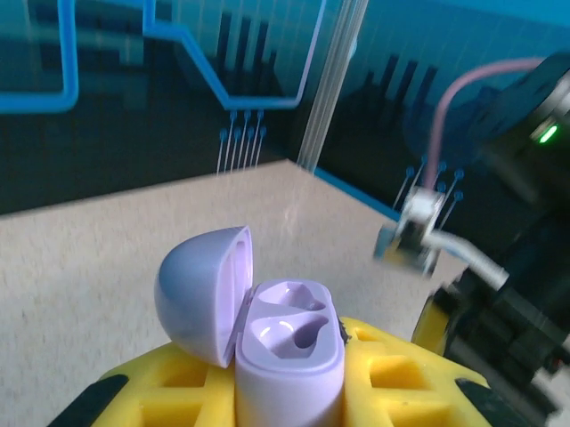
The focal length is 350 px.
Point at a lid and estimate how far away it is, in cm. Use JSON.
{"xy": [205, 280], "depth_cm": 6.2}
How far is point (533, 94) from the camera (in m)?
0.183
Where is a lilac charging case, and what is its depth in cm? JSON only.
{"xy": [278, 326], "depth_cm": 7.4}
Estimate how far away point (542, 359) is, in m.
0.178
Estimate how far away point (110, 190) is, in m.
0.553
